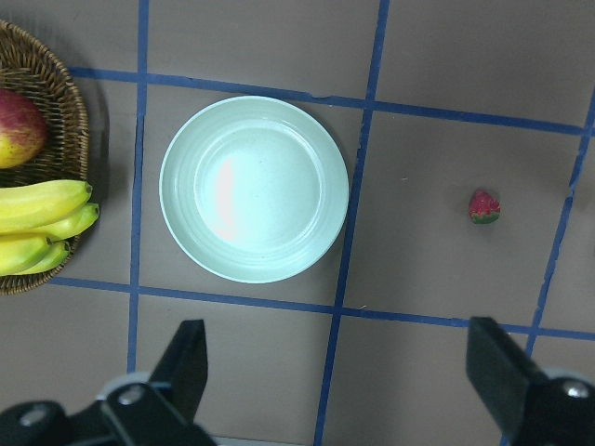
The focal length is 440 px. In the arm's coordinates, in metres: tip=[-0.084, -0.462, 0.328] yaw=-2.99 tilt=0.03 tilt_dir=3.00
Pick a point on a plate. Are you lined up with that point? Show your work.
Plate: pixel (255, 185)
Going straight down, the gripper lands at: (313, 194)
Offset right in the image ≈ -0.062 m
Offset up in the image ≈ 0.012 m
Image right, in the arm's axes = (cos(yaw), sin(yaw)) = (cos(-2.99), sin(-2.99)) = (-0.989, -0.151)
Image up, in the arm's axes = (-sin(yaw), cos(yaw)) = (0.151, -0.989)
Move = offset right × image right + offset up × image up = -0.062 × (-0.989, -0.151) + 0.012 × (0.151, -0.989) = (0.063, -0.003) m
Goal = tip + move = (-0.084, -0.462) + (0.063, -0.003) = (-0.021, -0.465) m
Distance to move = √(0.063² + (-0.003)²) = 0.063 m
Lined up (within 0.02 m)? 0.063 ≥ 0.02, so no
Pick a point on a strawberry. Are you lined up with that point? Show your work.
Strawberry: pixel (484, 206)
Going straight down, the gripper lands at: (313, 194)
Offset right in the image ≈ 0.179 m
Offset up in the image ≈ -0.013 m
Image right, in the arm's axes = (cos(yaw), sin(yaw)) = (cos(-2.99), sin(-2.99)) = (-0.989, -0.151)
Image up, in the arm's axes = (-sin(yaw), cos(yaw)) = (0.151, -0.989)
Move = offset right × image right + offset up × image up = 0.179 × (-0.989, -0.151) + (-0.013) × (0.151, -0.989) = (-0.179, -0.014) m
Goal = tip + move = (-0.084, -0.462) + (-0.179, -0.014) = (-0.263, -0.476) m
Distance to move = √((-0.179)² + (-0.014)²) = 0.180 m
Lined up (within 0.02 m)? 0.180 ≥ 0.02, so no
